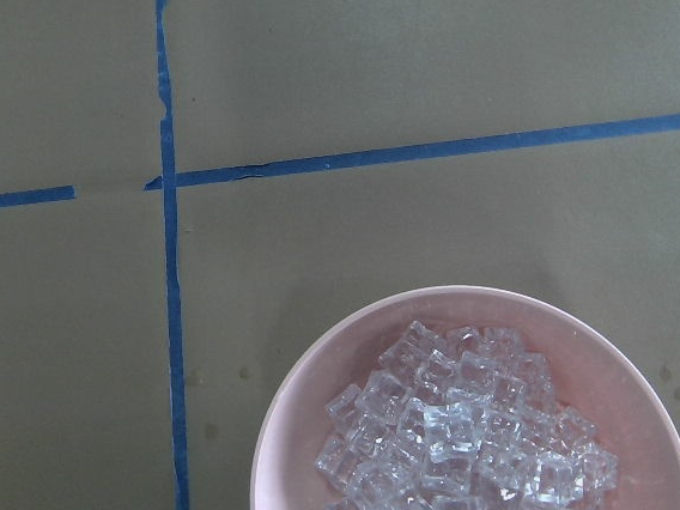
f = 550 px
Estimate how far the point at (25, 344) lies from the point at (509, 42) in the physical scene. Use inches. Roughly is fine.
16

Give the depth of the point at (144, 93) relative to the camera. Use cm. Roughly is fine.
40

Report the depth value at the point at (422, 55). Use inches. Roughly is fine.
15

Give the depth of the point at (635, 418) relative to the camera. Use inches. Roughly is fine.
11

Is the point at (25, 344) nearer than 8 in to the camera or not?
No.

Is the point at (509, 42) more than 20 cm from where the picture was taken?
Yes.

